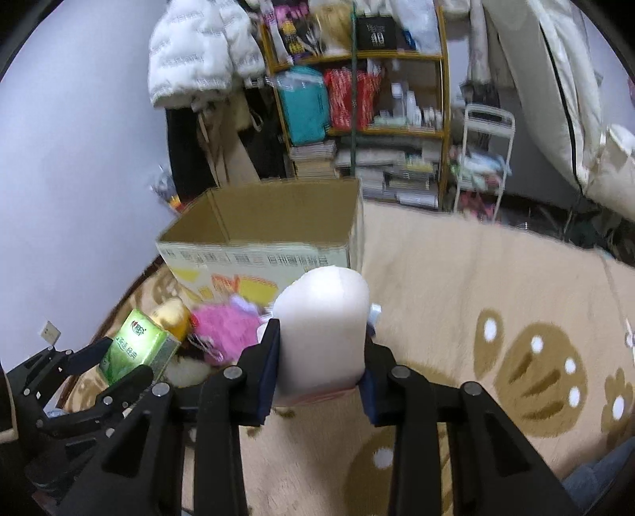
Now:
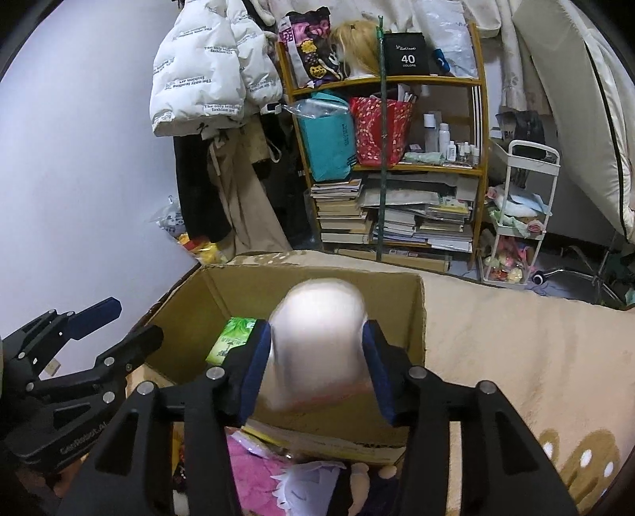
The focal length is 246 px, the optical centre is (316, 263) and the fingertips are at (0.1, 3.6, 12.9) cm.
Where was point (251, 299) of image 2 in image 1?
[247, 216]
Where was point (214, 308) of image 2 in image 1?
[214, 227]
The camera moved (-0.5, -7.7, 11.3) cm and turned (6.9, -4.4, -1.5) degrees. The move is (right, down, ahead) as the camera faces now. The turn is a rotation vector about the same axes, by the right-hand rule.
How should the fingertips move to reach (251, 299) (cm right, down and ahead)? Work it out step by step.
Match in image 1: (247, 216)
Lens distortion: too large to triangulate
Estimated depth: about 28.1 cm
Right of the camera: about -7.6 cm
Down from the camera: about 4.3 cm
Offset = (right, down, depth) - fingertips = (-7.6, 4.3, 28.1) - (0.1, 3.6, 12.9) = (-7.7, 0.7, 15.2) cm
Between the fingers? no
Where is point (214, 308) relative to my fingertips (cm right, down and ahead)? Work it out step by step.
Match in image 1: (214, 227)
Lens distortion: too large to triangulate
Estimated depth: about 29.1 cm
Right of the camera: about -13.1 cm
Down from the camera: about 5.7 cm
Offset = (right, down, depth) - fingertips = (-13.1, 5.7, 29.1) - (0.1, 3.6, 12.9) = (-13.2, 2.1, 16.2) cm
Between the fingers? no
